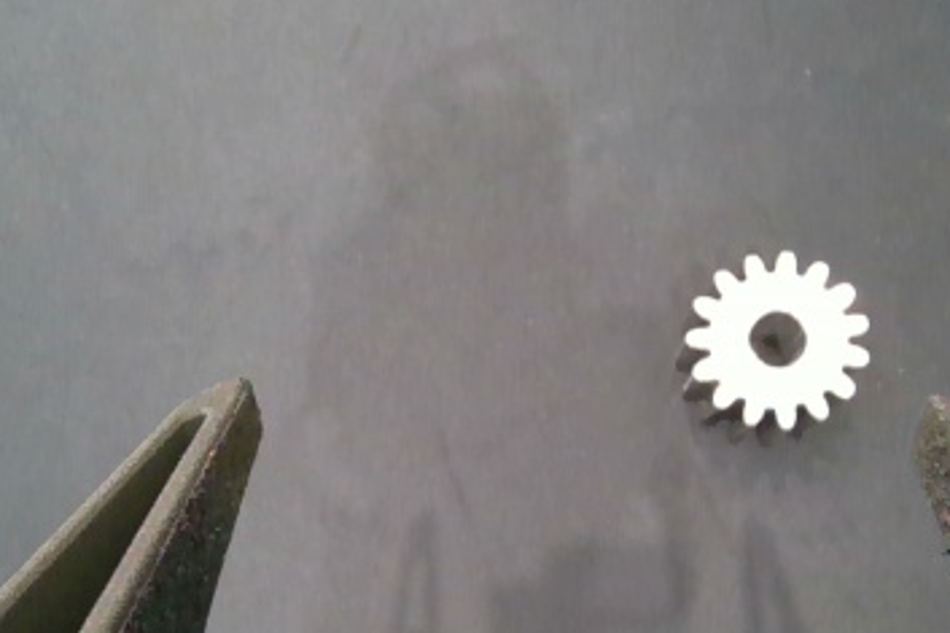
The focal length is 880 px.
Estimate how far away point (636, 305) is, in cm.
28.0
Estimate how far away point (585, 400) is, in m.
0.278
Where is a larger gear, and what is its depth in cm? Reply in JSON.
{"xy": [768, 373], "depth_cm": 24.4}
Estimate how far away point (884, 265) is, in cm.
27.5
